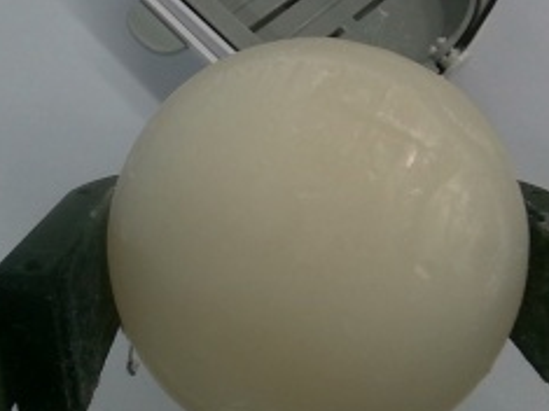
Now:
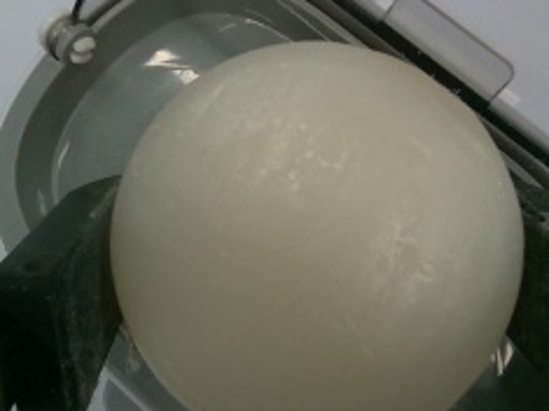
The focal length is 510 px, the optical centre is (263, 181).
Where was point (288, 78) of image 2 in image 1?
moved
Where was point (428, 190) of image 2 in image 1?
moved
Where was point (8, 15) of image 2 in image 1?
out of view
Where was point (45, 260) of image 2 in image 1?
on the gripper
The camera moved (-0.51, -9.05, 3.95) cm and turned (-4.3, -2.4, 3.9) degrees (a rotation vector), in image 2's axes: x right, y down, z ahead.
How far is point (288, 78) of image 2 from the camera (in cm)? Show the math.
Same point in image 1: it moved, so can't triangulate
Depth ≈ 7.7 cm
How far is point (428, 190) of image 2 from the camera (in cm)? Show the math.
Same point in image 1: it moved, so can't triangulate
Depth ≈ 7.3 cm
